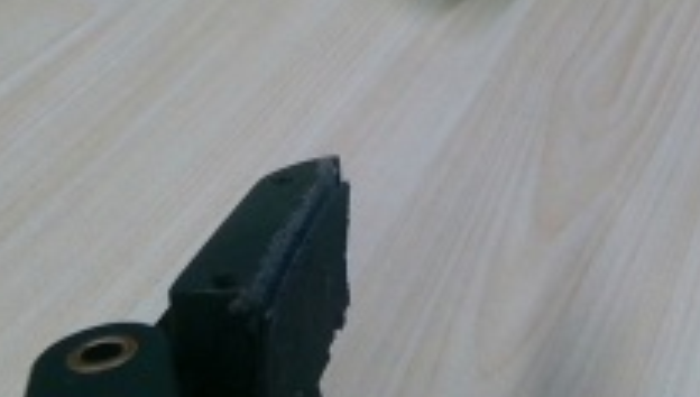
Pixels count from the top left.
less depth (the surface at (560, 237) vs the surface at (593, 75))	the surface at (560, 237)
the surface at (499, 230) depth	18.8 cm
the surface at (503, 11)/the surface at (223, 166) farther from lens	the surface at (503, 11)
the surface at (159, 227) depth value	19.6 cm
